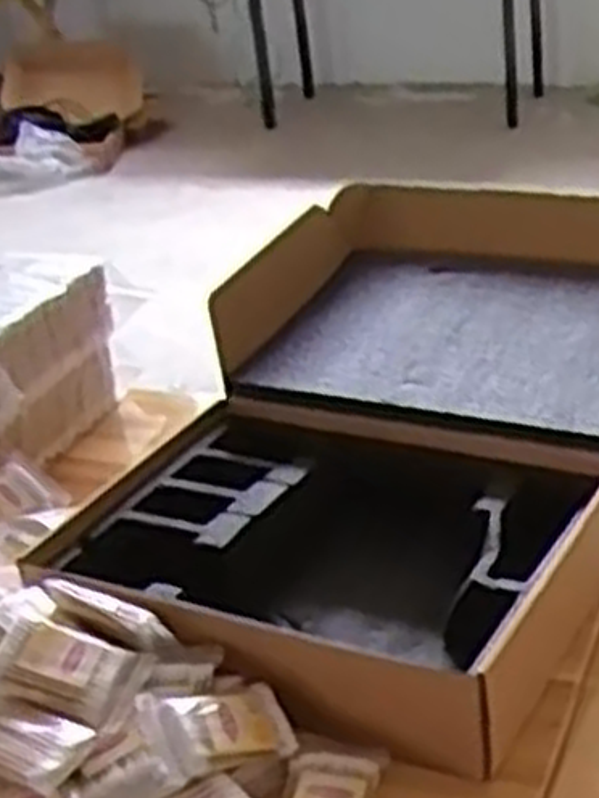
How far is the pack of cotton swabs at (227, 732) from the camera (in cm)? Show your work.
Endpoints: (143, 741), (290, 725)
Actual size ≈ 9.0 cm
Size in pixels = sqrt((290 - 143)^2 + (741 - 725)^2) = 148 px
Focal length ≈ 1260 px
Depth = focal length * actual size / size in pixels = 1260 * 9.0 / 148 = 76.6 cm
